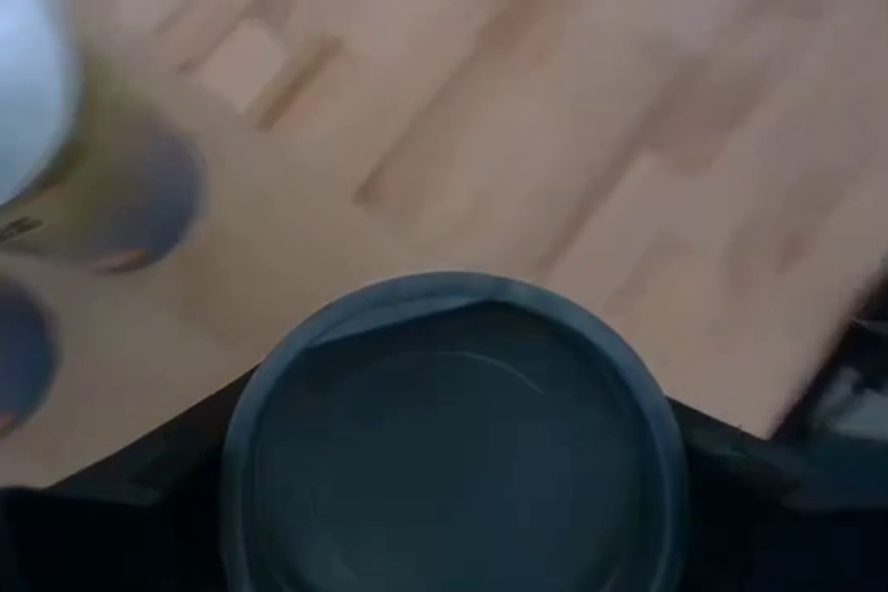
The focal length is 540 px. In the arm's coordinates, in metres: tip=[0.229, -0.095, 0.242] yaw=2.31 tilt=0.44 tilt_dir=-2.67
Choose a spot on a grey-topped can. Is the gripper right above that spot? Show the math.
Grey-topped can: at (453, 436)
Where the gripper would land: (438, 392)
Offset right in the picture ≈ 0.000 m
Offset up in the picture ≈ -0.006 m
Picture right, in the arm's axes = (cos(yaw), sin(yaw)) = (cos(2.31), sin(2.31)) = (-0.674, 0.739)
Picture up, in the arm's axes = (-sin(yaw), cos(yaw)) = (-0.739, -0.674)
Move = offset right * picture right + offset up * picture up = 0.000 * (-0.674, 0.739) + (-0.006) * (-0.739, -0.674) = (0.004, 0.004) m
New position = tip + move = (0.229, -0.095) + (0.004, 0.004) = (0.233, -0.091) m
Length of the move = sqrt(0.004^2 + 0.004^2) = 0.006 m
Lined up (within 0.02 m)? 0.006 < 0.02, so yes
